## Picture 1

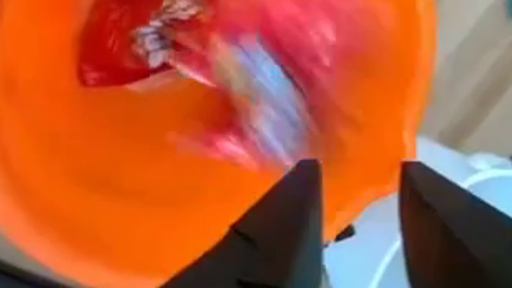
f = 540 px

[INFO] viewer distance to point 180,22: 27.9 cm.
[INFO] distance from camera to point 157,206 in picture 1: 24.0 cm.
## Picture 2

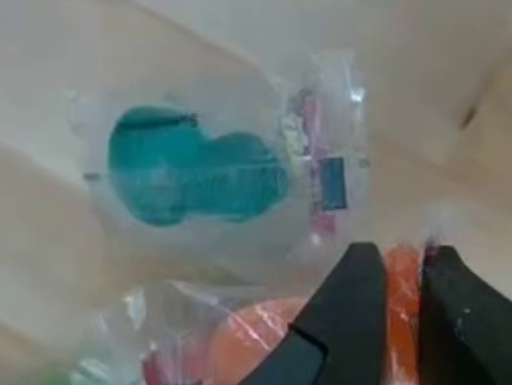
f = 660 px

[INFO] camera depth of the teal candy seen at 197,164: 15.1 cm.
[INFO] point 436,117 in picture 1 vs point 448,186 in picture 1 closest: Point 448,186 in picture 1.
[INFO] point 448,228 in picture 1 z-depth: 7.7 cm.
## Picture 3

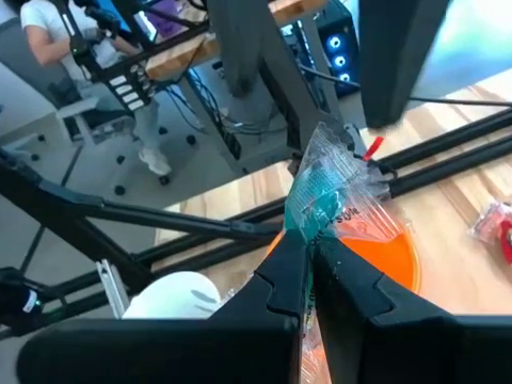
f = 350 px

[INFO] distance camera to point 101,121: 184.8 cm.
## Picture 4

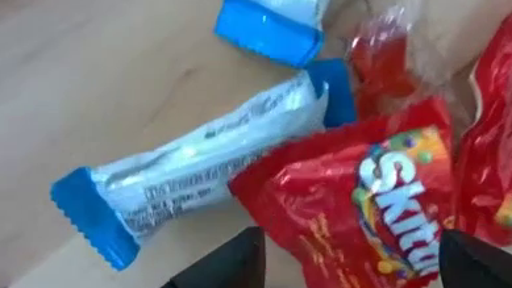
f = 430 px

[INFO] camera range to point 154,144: 14.2 cm.
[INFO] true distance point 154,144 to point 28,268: 6.2 cm.
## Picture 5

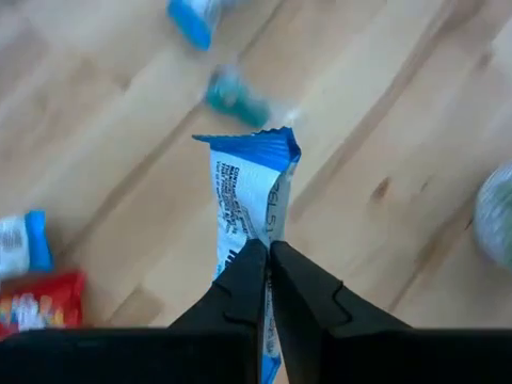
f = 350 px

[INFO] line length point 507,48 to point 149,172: 31.0 cm.
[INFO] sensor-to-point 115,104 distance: 20.9 cm.
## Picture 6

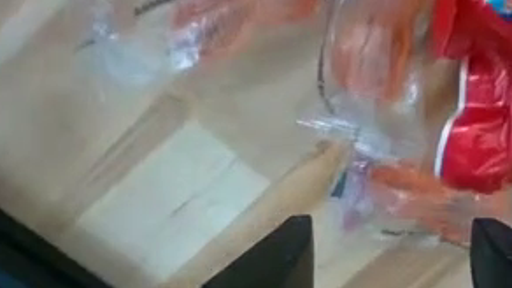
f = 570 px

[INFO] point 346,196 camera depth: 16.9 cm.
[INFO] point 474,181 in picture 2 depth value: 13.5 cm.
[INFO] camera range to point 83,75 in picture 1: 28.0 cm.
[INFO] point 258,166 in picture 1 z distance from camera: 25.9 cm.
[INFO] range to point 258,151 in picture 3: 181.5 cm.
